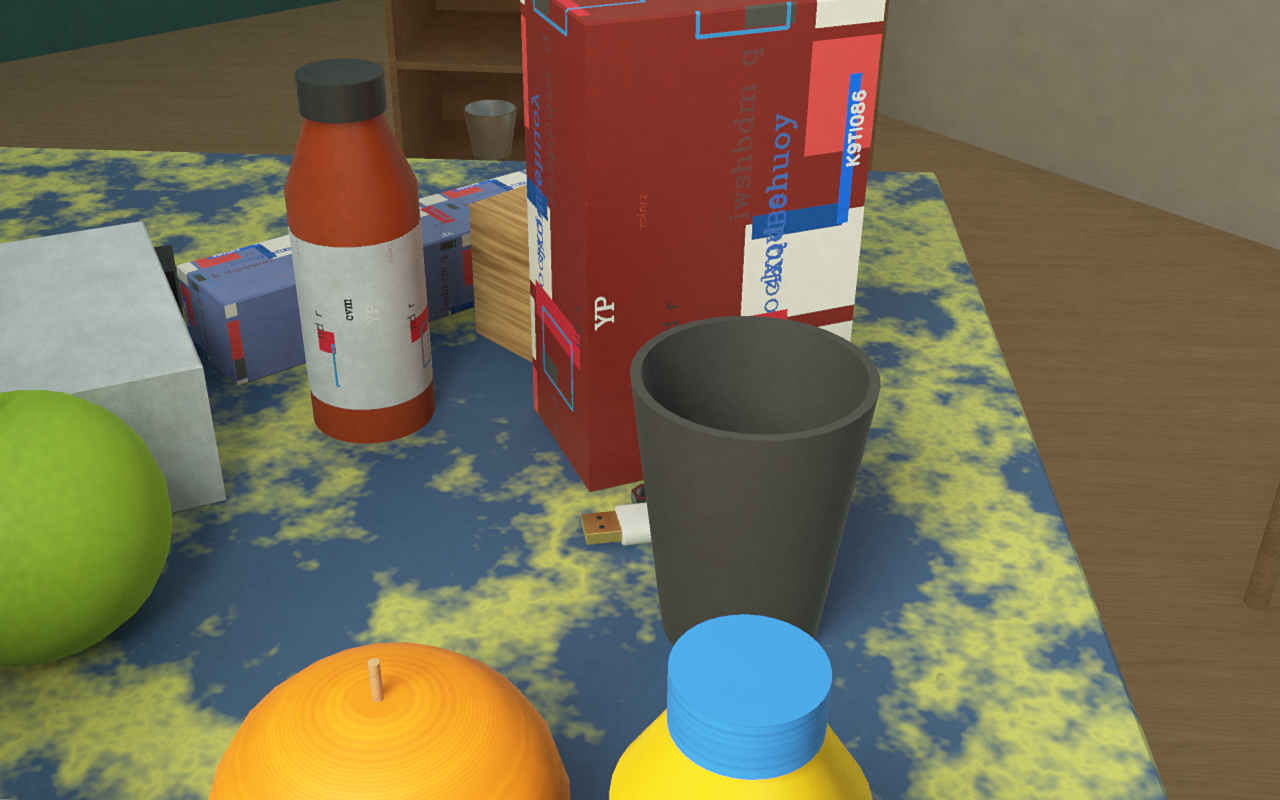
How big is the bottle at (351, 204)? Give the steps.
True span: about 14.0 cm
Edge pixels: (339, 59), (373, 442)
Span in pixels = sqrt((373 - 339)^2 + (442 - 59)^2) = 385 px
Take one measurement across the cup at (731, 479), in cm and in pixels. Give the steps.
True span: about 6.0 cm
Edge pixels: (644, 483), (857, 474)
Span in pixels = sqrt((857 - 644)^2 + (483 - 474)^2) = 213 px
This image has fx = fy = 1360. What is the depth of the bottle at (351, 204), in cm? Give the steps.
Distance from the camera = focal length * true span / span in pixels = 1360 * 14.0 / 385 = 49.5 cm
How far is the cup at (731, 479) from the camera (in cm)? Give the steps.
Distance from the camera = focal length * true span / span in pixels = 1360 * 6.0 / 213 = 38.3 cm
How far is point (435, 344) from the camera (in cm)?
58.1
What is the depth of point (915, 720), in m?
0.392
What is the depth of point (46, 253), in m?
0.525
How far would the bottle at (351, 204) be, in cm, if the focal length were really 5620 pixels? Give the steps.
Distance from the camera = focal length * true span / span in pixels = 5620 * 14.0 / 385 = 204.4 cm
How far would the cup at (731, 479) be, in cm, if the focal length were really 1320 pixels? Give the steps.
Distance from the camera = focal length * true span / span in pixels = 1320 * 6.0 / 213 = 37.2 cm
